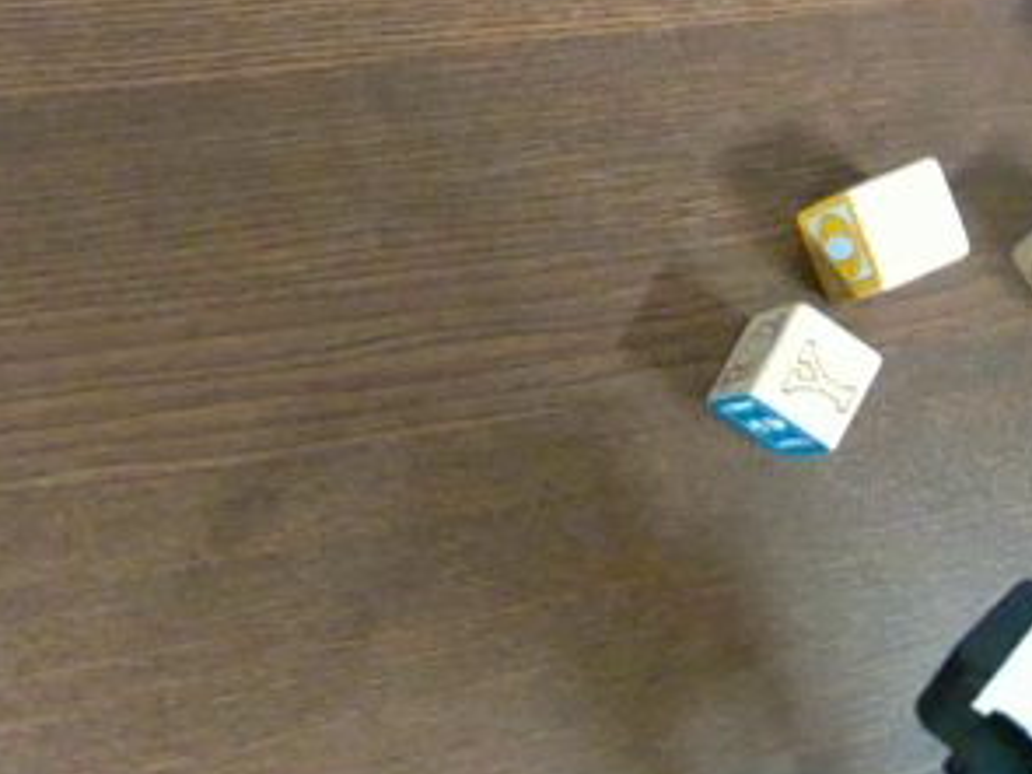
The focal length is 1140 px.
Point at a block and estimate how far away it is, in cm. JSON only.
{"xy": [799, 369], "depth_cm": 30.9}
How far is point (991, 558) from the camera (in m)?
0.36
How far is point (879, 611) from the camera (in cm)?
34.8
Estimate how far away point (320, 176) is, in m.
0.31
